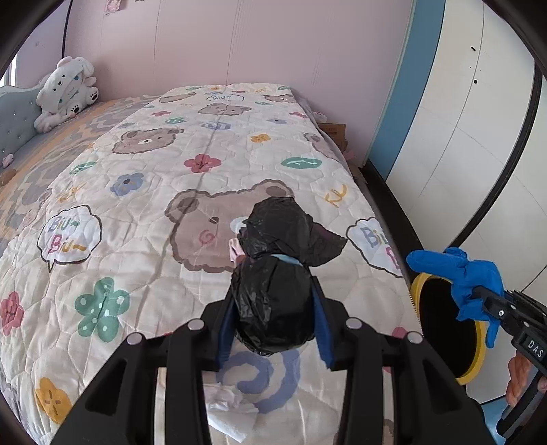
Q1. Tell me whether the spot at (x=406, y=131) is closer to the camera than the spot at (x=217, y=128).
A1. no

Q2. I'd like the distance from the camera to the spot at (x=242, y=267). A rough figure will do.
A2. approximately 109 mm

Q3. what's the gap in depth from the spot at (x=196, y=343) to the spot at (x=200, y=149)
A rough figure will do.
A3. approximately 418 mm

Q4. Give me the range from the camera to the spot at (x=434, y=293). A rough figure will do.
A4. approximately 385 mm

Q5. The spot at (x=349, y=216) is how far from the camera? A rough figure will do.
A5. approximately 376 mm

